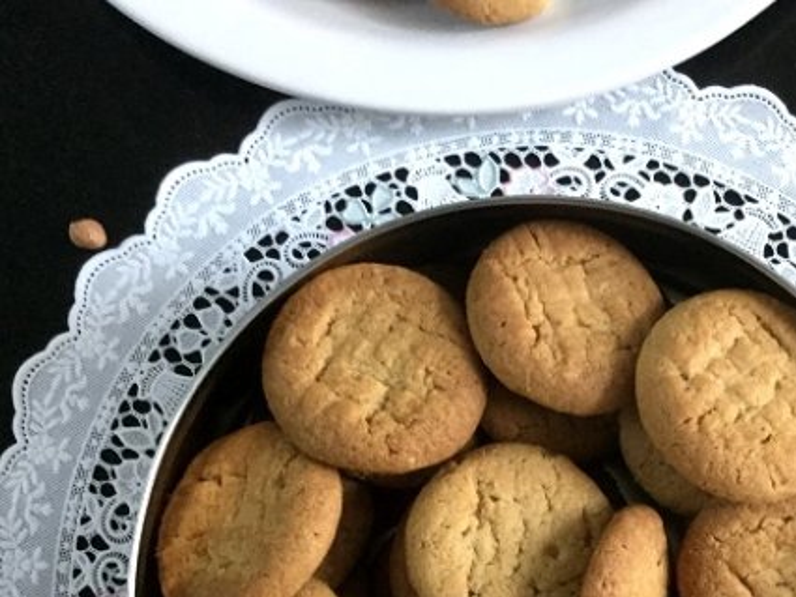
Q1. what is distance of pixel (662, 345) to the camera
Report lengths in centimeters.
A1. The z-distance from the camera to pixel (662, 345) is 45.2cm.

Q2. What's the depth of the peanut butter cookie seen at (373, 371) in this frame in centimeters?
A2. The distance between the camera and the peanut butter cookie seen at (373, 371) comes out to 45.9cm.

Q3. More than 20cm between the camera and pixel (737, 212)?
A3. Yes

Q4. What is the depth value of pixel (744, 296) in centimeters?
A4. Measured from the camera, pixel (744, 296) is 46.0cm away.

